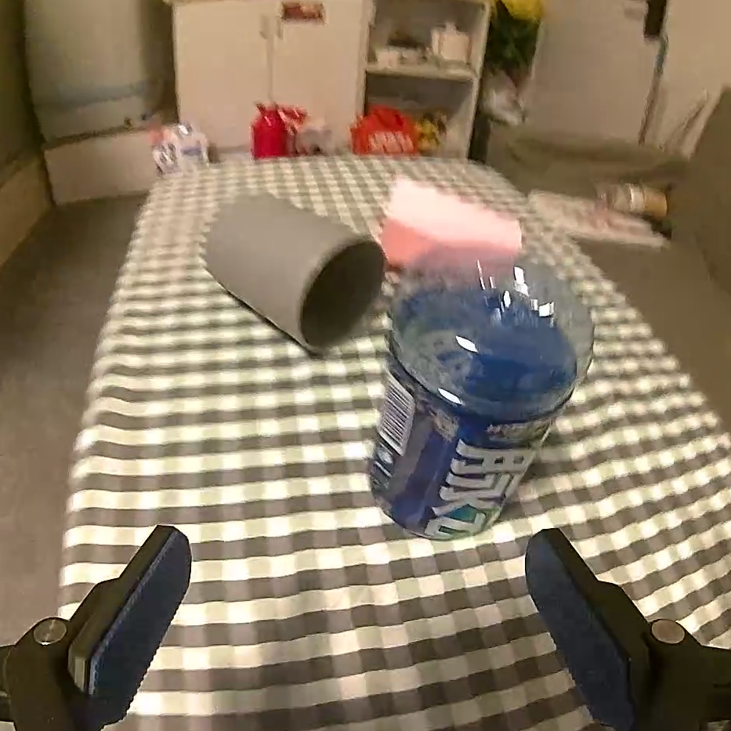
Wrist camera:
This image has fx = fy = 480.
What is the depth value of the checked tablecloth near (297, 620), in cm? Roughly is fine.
18 centimetres

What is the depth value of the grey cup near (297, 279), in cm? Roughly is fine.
24 centimetres

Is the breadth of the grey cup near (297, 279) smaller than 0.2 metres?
yes

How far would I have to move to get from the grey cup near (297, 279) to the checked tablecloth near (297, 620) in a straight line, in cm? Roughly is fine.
16 centimetres

